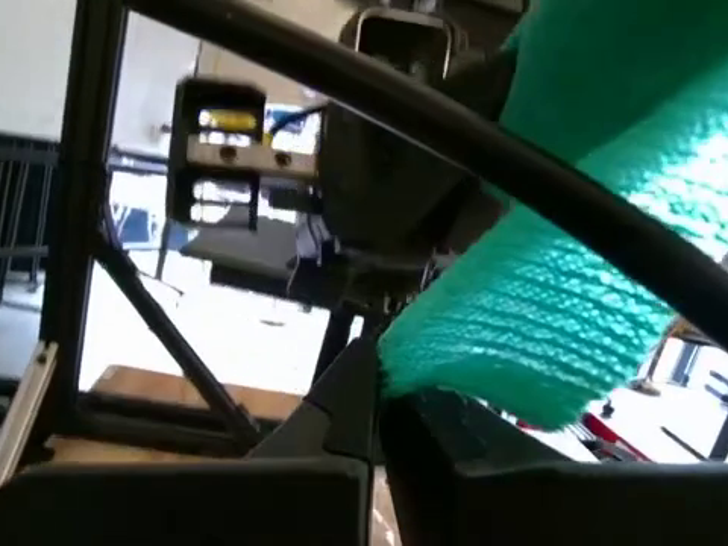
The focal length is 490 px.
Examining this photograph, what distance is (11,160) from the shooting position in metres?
2.134

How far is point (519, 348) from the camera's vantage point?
84mm

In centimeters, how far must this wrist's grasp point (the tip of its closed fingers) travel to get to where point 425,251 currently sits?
8.0

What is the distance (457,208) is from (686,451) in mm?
3452

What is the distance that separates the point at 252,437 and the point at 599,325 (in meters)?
0.529

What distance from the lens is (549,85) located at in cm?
9.7

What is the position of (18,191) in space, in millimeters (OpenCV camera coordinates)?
(-1653, -389, 2225)

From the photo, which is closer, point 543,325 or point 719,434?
point 543,325

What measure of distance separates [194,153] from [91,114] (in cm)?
34.1

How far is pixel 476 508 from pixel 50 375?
1.775 ft

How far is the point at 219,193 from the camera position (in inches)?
6.99

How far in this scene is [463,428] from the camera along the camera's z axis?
0.067 meters

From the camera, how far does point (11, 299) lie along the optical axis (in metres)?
2.389

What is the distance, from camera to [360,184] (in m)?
0.164

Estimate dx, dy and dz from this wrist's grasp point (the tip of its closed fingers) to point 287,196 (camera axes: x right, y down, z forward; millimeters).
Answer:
(-32, -47, 72)

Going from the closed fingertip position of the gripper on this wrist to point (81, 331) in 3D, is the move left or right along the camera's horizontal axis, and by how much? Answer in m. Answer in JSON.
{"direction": "left", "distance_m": 0.295}

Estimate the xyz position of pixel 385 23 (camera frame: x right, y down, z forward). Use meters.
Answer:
(0.009, -0.105, 0.208)

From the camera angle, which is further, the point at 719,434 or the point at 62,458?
the point at 719,434

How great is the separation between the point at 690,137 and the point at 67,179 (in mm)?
492

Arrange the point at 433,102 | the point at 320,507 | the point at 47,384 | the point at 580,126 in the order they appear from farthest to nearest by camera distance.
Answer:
1. the point at 47,384
2. the point at 580,126
3. the point at 433,102
4. the point at 320,507

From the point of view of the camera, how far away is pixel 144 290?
0.493 metres

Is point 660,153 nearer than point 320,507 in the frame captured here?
No

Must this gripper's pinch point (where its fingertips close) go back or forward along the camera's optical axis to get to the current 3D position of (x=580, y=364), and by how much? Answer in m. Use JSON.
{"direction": "back", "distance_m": 0.025}

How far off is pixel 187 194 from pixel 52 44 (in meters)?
2.475

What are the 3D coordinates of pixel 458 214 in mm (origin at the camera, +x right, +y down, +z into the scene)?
(31, -19, 165)

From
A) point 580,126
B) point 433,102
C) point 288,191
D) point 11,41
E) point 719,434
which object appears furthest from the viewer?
point 719,434

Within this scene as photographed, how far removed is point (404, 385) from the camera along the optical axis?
0.272 ft
